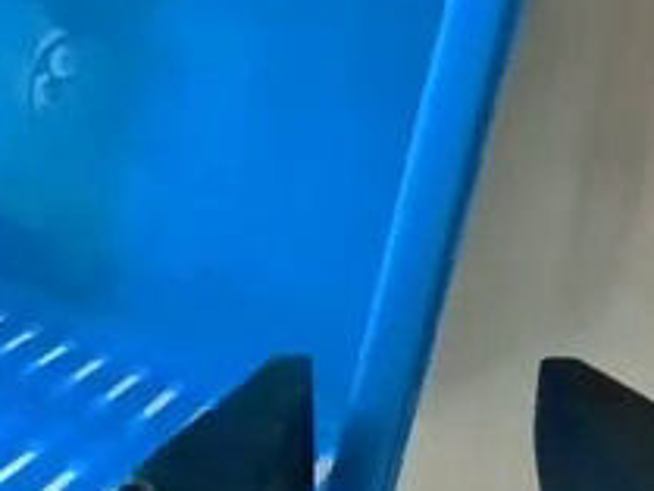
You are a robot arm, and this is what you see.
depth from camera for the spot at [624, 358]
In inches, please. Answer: Around 11.7 inches.
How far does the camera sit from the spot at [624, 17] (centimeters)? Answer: Roughly 28.0 centimeters from the viewpoint.
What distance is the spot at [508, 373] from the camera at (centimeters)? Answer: That's 31.2 centimeters.
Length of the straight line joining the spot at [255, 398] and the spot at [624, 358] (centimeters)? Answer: Best guess: 22.7 centimeters.
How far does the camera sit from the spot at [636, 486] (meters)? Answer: Its depth is about 0.079 meters.
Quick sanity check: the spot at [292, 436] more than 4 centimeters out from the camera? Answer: yes
